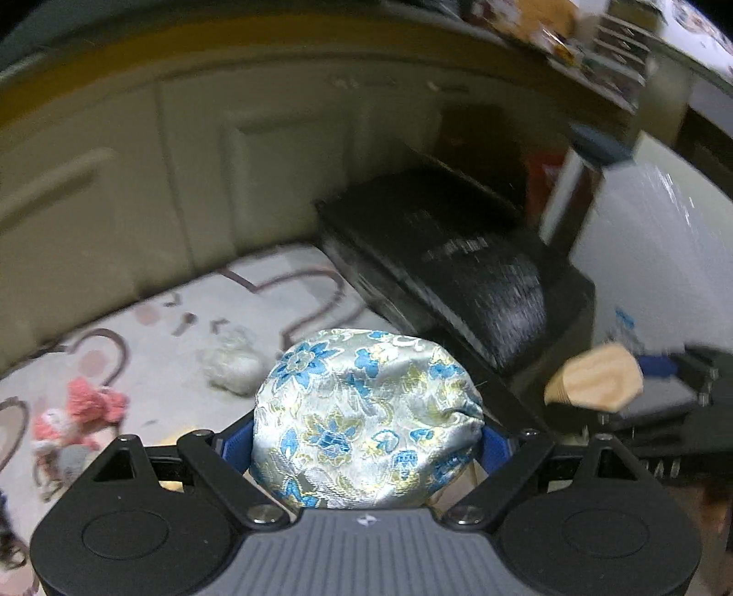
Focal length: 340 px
Of point [580, 148] and point [363, 450], the one nearer the lens is point [363, 450].
In the real scene, point [544, 190] and point [580, 148] are separated by 10.6 cm, point to point.
Point [402, 313] lies at a distance from point [418, 239] of about 10.1 cm.
distance from point [459, 68] to point [224, 412] is roughly 62.3 cm
Of point [224, 412] and point [544, 190], the more distant from the viewpoint is point [544, 190].
The distance between the camera and point [402, 313] comes out to 39.8 cm.
